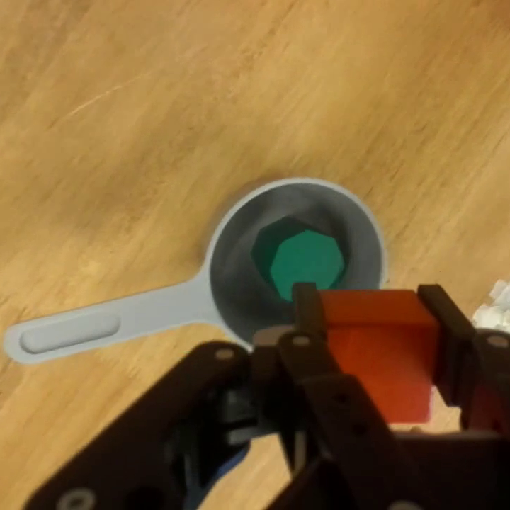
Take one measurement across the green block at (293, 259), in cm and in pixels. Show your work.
Real size ~ 4.0 cm
Edge pixels: (262, 276), (335, 239)
Size in the image = sqrt((335 - 262)**2 + (276 - 239)**2) = 82 px
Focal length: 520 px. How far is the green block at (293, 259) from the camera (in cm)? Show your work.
Depth = focal length * real size / size in the image = 520 * 4.0 / 82 = 25.4 cm
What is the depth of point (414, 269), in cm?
31.7
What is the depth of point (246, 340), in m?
0.238
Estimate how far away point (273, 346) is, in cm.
13.0
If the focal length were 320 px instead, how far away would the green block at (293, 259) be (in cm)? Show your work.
Depth = focal length * real size / size in the image = 320 * 4.0 / 82 = 15.6 cm
